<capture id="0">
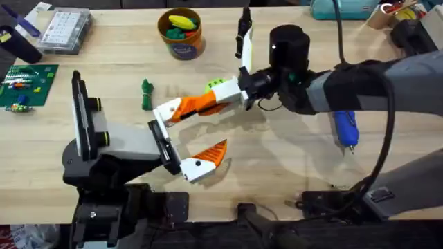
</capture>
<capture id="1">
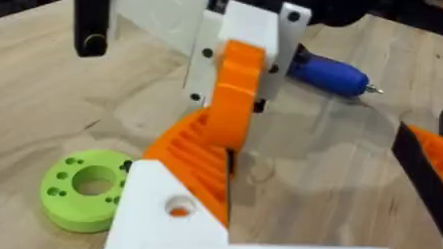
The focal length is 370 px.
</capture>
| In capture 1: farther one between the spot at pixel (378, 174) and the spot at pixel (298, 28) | The spot at pixel (378, 174) |
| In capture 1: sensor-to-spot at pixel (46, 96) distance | 45 cm |
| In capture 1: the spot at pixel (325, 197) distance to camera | 38 cm |
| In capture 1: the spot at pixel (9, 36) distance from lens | 56 cm |
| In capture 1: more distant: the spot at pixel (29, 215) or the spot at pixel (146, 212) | The spot at pixel (29, 215) |
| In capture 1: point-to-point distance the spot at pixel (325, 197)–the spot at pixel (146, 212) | 32 cm |
